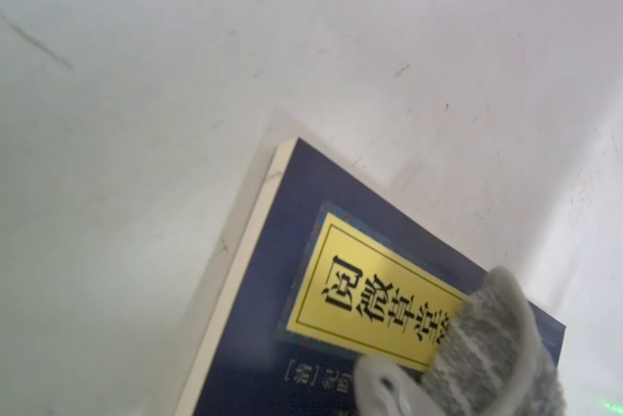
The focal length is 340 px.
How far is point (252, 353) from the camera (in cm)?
8.3
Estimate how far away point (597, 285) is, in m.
0.25
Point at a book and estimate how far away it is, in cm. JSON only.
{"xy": [346, 283], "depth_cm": 9.9}
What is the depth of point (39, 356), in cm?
6.2
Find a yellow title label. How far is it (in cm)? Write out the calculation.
Position in the image: (370, 305)
Edge pixels: (356, 351), (396, 254)
Span in pixels = sqrt((396 - 356)^2 + (351 - 254)^2) = 105 px
Real span: about 3.0 cm
Depth = focal length * real span / span in pixels = 340 * 3.0 / 105 = 9.7 cm
